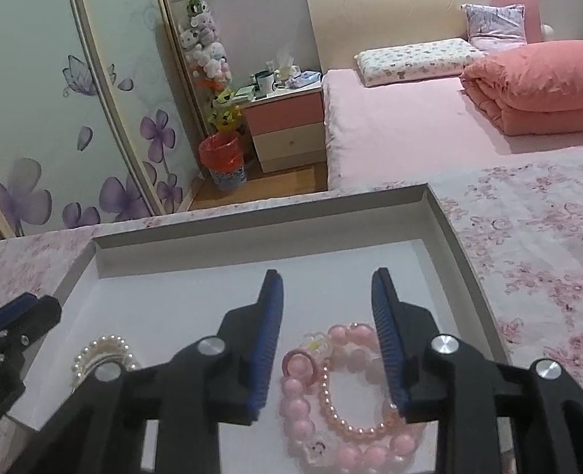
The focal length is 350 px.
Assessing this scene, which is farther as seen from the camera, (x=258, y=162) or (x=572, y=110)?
(x=258, y=162)

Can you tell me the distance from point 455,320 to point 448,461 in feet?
0.534

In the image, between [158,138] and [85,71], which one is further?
[158,138]

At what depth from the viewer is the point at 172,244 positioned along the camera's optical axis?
30.9 centimetres

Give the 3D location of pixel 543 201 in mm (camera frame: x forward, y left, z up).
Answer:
(248, -220, 26)

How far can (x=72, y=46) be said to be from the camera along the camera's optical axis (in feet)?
3.544

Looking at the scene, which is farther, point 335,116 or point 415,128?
point 335,116

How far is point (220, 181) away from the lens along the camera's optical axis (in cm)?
201.7

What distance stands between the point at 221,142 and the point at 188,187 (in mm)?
335

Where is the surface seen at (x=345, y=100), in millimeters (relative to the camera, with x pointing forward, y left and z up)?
(1479, -238, 611)

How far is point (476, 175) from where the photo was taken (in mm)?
305

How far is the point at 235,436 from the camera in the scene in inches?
6.78

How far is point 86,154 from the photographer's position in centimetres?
122.3

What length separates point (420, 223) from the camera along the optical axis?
10.25 inches

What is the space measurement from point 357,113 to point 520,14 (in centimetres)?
137.1

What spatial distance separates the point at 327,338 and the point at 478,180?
220 mm

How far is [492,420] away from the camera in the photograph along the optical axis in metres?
0.052

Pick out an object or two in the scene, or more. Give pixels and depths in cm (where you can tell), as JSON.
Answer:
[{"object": "white shallow tray", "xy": [261, 248], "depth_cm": 29.1}, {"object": "white pearl bracelet", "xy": [101, 351]}]
